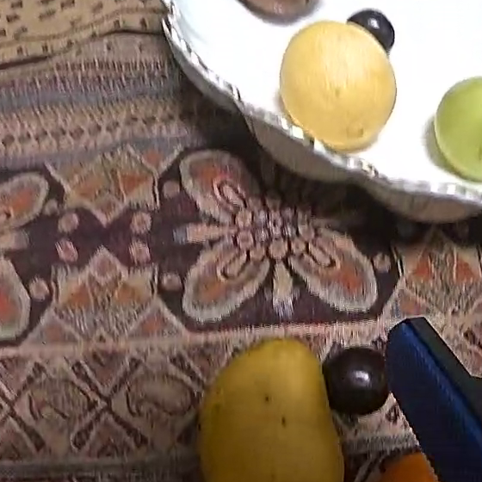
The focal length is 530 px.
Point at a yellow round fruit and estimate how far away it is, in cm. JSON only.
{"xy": [336, 85], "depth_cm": 21.2}
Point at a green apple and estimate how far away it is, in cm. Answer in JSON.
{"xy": [480, 129], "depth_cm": 20.6}
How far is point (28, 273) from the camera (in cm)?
22.8
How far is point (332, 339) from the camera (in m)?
0.20
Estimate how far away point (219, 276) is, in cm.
22.2
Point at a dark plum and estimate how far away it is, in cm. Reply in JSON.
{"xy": [355, 379], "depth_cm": 17.5}
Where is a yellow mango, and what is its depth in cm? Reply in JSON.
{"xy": [270, 437], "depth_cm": 15.5}
